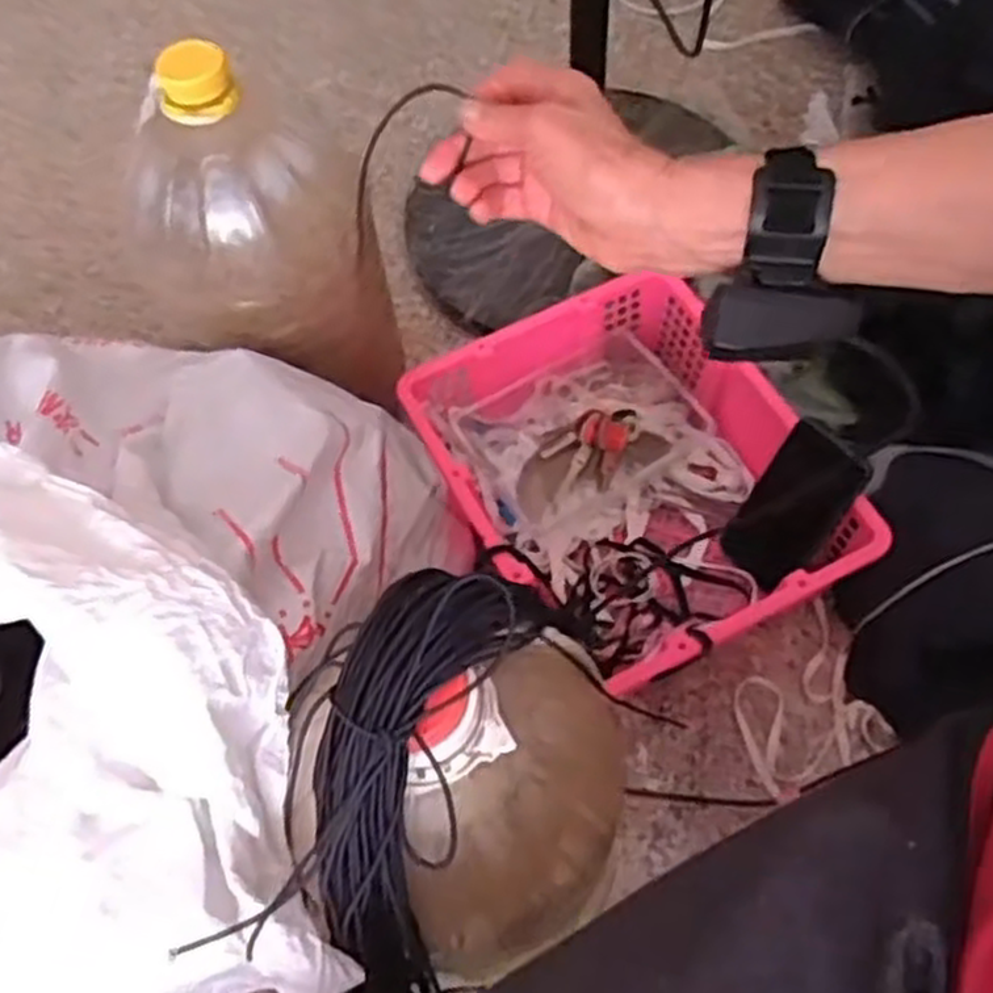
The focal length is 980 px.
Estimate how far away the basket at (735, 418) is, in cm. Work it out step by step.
Edge pixels: (513, 324), (758, 625)
Physical span ≈ 36.5 cm
Span in pixels = √((758 - 513)² + (625 - 324)²) = 388 px
Distance from the camera = focal length · physical span / span in pixels = 980 · 36.5 / 388 = 92.2 cm
